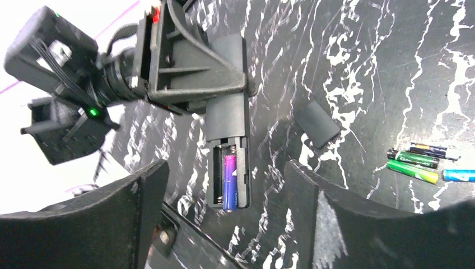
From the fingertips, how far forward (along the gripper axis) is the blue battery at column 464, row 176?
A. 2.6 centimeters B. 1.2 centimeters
A.
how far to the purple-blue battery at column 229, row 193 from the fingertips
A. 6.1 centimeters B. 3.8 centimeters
B.
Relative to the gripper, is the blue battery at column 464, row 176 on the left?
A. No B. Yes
A.
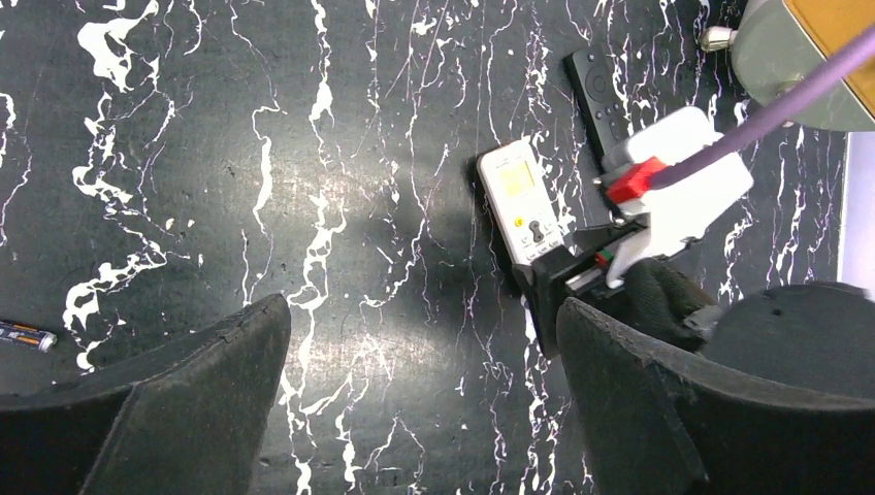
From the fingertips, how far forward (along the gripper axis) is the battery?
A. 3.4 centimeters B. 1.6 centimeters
A.
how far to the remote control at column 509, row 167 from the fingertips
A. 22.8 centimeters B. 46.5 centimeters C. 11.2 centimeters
A.
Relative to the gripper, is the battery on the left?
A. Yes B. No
A.
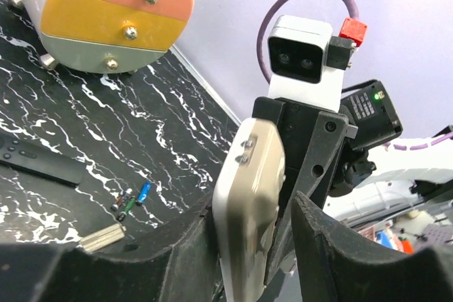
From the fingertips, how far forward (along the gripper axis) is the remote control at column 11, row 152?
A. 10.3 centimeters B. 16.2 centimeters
B.
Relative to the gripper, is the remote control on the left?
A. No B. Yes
B.
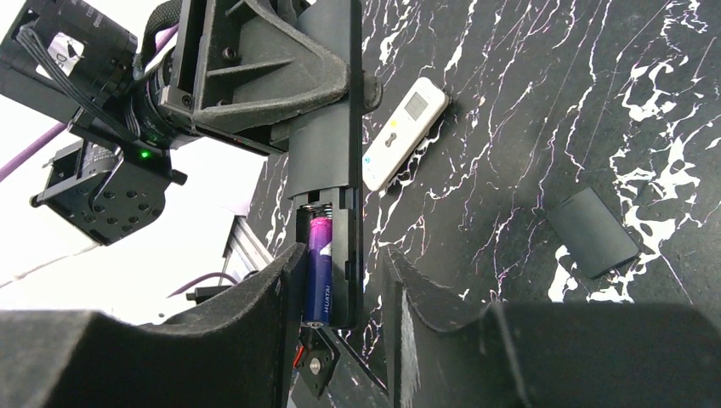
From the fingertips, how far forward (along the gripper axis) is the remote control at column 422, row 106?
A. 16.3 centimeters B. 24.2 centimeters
B.
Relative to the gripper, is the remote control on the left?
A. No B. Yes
A.
